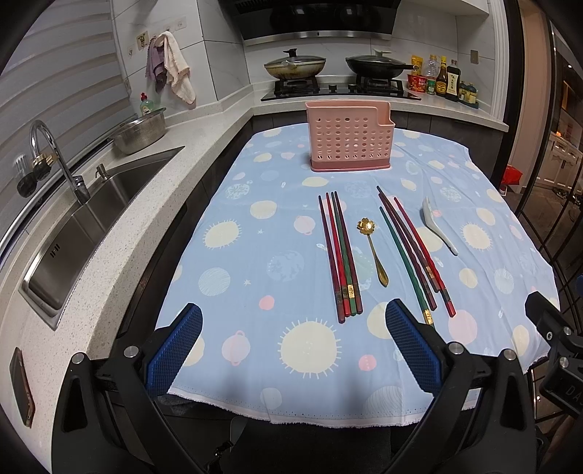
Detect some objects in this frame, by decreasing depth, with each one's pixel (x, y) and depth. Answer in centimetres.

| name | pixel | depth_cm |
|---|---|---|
| black gas stove | [362, 85] | 97.0 |
| sauce bottle | [441, 79] | 85.9 |
| pink plastic basket | [345, 135] | 40.8 |
| wooden chopstick | [399, 225] | 33.4 |
| gold flower spoon | [366, 226] | 32.8 |
| white ceramic spoon | [429, 221] | 32.4 |
| wooden chopstick | [421, 257] | 28.2 |
| wooden chopstick | [338, 299] | 25.6 |
| wooden chopstick | [448, 302] | 22.5 |
| wooden chopstick | [427, 317] | 21.9 |

